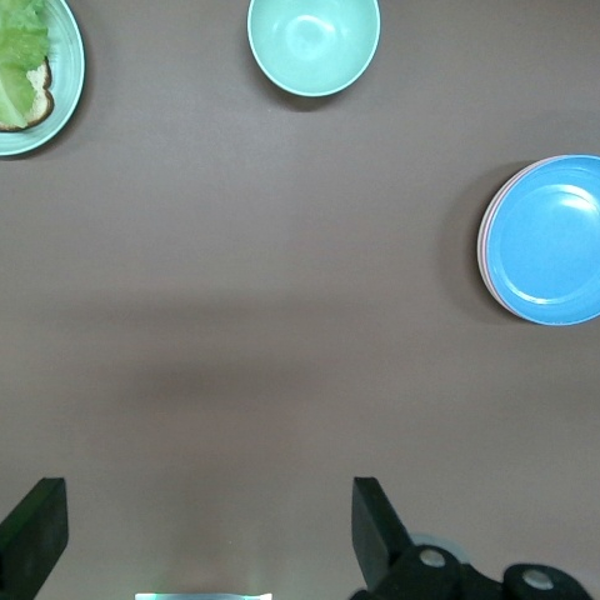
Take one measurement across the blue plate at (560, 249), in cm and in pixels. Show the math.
Real size: about 19.9 cm
Edges: (560, 156), (560, 324)
Apparent size = 324 - 156 = 168 px
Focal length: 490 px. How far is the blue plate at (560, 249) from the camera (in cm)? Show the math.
Depth = focal length * real size / apparent size = 490 * 19.9 / 168 = 58.0 cm
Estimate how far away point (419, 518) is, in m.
0.665
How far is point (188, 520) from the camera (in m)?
0.655
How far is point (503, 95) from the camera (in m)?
0.553
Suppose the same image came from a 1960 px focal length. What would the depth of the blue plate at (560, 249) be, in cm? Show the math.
Depth = focal length * real size / apparent size = 1960 * 19.9 / 168 = 232.2 cm
